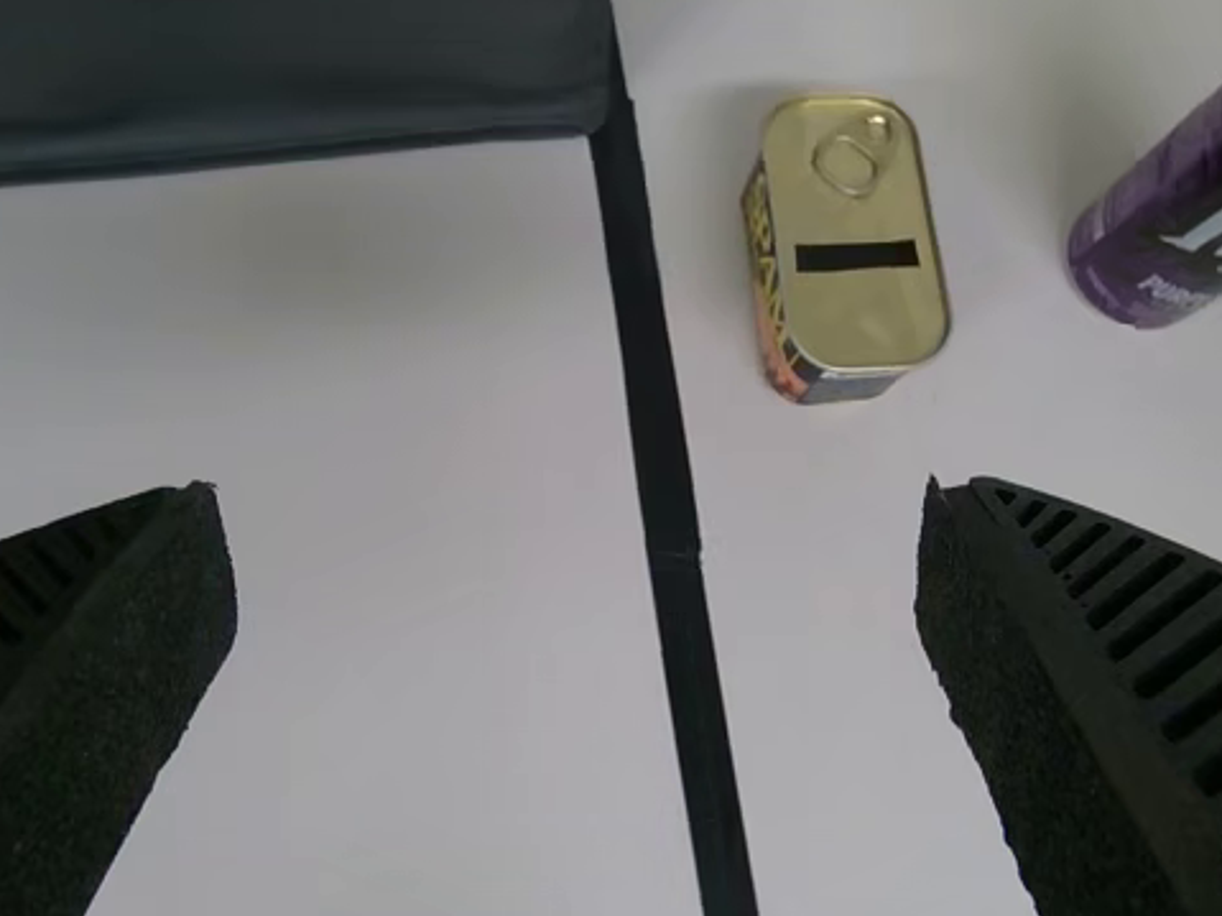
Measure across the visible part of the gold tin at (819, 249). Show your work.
Actual size ≈ 6.0 cm
Endpoints: (754, 258), (932, 235)
Size in pixels = √((932 − 754)² + (258 − 235)²) = 179 px
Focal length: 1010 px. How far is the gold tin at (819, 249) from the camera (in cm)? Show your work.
Distance from the camera = focal length × actual size / size in pixels = 1010 × 6.0 / 179 = 33.9 cm
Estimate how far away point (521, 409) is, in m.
0.359
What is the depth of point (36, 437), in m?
0.340
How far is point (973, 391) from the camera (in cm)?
37.8
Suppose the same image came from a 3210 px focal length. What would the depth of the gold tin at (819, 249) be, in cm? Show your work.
Distance from the camera = focal length × actual size / size in pixels = 3210 × 6.0 / 179 = 107.6 cm
